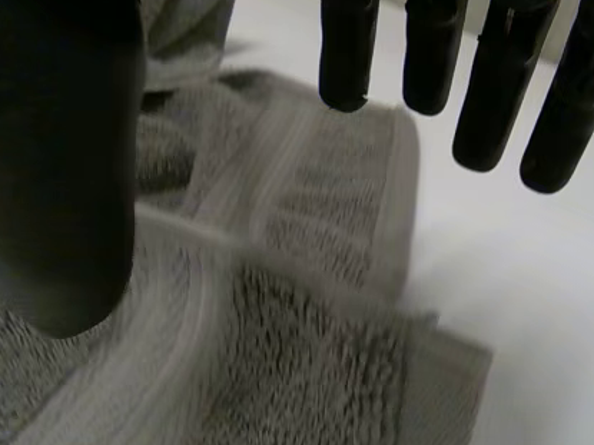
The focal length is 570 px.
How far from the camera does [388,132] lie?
387 millimetres

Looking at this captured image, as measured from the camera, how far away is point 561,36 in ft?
1.883

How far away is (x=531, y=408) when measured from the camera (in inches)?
9.19

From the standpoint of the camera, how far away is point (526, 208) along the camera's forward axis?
337 mm

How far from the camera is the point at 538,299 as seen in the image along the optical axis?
0.281 m

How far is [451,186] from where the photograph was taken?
350 millimetres

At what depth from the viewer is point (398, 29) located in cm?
61.2

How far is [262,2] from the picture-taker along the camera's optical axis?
62.0 centimetres

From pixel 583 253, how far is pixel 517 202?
5.2 cm

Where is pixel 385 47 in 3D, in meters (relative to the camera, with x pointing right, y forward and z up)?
(0.085, 0.547, 0.166)

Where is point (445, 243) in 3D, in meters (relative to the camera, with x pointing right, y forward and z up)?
(0.083, 0.311, -0.012)

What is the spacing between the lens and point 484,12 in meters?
0.627

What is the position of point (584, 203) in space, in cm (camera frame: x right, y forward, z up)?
(18.2, 34.7, 1.2)
